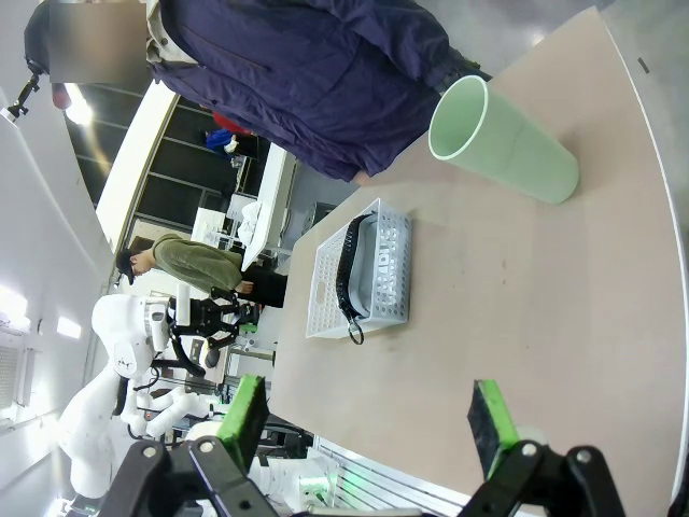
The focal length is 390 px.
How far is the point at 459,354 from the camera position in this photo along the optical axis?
18.75 inches

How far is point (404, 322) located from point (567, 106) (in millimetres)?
394

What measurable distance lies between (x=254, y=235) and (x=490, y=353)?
70.11 inches

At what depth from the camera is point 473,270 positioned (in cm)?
48.9

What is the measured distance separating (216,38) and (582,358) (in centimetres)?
69.3

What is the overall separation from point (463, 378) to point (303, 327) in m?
0.618

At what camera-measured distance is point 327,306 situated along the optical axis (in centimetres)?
78.8

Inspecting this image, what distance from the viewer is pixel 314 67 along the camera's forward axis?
0.598 m

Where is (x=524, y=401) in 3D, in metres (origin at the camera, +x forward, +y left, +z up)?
(0.367, -0.198, -0.137)

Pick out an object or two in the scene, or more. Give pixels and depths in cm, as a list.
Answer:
- cup (506, 145): 30.6 cm

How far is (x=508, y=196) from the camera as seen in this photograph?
0.453m

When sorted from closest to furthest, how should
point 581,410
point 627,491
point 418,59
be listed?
point 627,491 < point 581,410 < point 418,59

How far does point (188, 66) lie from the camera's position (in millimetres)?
646

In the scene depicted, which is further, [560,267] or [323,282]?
[323,282]

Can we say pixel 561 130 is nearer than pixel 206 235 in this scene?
Yes

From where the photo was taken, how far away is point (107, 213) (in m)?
4.455

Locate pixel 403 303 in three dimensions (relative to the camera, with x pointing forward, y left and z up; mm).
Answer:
(601, -102, -49)

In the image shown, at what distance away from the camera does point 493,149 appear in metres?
0.306
